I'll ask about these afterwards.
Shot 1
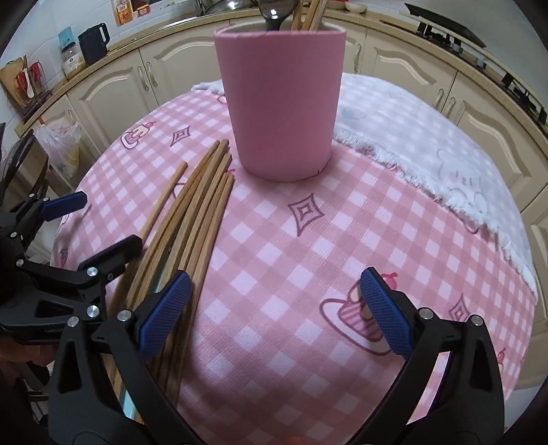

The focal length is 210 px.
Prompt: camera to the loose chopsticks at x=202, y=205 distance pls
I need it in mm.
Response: approx. 148 mm

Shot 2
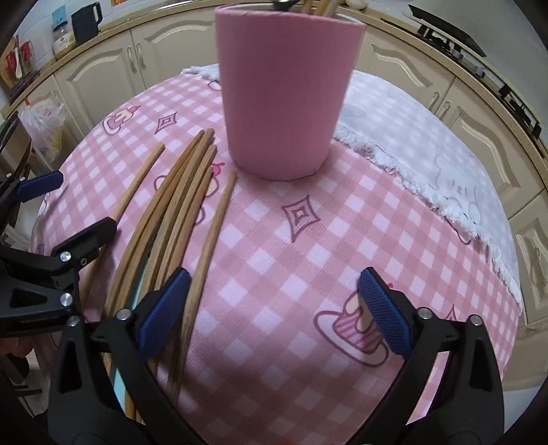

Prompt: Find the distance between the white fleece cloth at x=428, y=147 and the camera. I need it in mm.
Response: approx. 186 mm

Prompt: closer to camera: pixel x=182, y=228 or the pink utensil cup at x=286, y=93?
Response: the pink utensil cup at x=286, y=93

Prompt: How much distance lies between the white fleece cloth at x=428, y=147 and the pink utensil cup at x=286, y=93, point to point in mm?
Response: approx. 194 mm

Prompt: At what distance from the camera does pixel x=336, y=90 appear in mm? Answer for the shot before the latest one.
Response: approx. 116 mm

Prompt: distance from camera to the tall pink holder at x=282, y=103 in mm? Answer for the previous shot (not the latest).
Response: approx. 106 mm

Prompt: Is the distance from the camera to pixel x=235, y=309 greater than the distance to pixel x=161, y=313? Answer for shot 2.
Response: yes

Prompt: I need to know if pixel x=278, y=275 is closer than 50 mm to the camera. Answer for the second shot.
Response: no

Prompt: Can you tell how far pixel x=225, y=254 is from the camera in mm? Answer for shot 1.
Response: approx. 132 mm

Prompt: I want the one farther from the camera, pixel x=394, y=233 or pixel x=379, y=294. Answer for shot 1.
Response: pixel x=394, y=233

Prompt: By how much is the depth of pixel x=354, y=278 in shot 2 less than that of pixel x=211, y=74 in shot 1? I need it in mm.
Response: 732 mm

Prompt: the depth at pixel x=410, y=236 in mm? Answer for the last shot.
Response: approx. 134 mm

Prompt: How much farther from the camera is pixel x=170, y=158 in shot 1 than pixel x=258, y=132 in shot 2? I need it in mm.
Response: 69 mm

